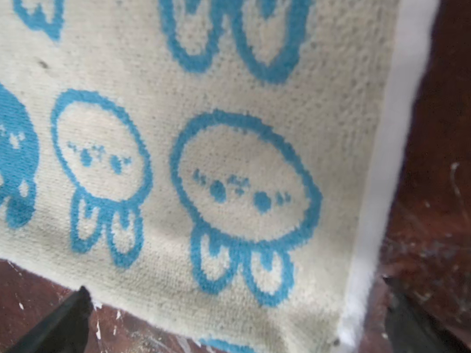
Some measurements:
With respect to the gripper tips, the lateral displacement of the towel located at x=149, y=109 is 2.6 centimetres to the left.
Looking down the gripper's axis, the fingertips are behind the towel by 2.7 centimetres.
